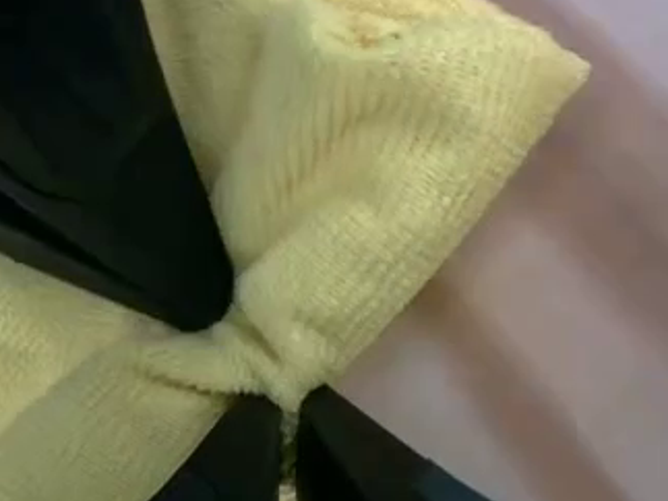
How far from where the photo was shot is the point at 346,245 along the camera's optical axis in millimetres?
111

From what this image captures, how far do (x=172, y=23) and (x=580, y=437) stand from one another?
102mm

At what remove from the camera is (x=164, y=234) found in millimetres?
113

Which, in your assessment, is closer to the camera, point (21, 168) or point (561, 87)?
point (21, 168)

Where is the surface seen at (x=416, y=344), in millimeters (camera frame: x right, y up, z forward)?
(14, -17, 120)

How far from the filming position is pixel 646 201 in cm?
11.7

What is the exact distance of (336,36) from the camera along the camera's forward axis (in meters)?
0.12

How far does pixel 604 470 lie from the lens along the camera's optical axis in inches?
4.31

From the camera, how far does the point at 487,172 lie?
4.45 inches

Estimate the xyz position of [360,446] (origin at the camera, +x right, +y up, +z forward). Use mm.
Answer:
(3, -23, 80)

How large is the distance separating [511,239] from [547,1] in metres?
0.04

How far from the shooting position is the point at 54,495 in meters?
0.12

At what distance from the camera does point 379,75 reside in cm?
11.3

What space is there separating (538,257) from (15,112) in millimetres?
86

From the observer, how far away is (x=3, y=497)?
0.405 feet

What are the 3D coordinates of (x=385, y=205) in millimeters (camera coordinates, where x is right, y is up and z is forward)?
(8, 7, 112)

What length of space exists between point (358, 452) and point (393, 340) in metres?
0.04

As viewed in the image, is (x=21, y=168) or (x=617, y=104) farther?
(x=617, y=104)

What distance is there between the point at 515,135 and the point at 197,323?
63 millimetres

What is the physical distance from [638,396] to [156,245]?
8.0 centimetres

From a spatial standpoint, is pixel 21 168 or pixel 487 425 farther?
pixel 487 425
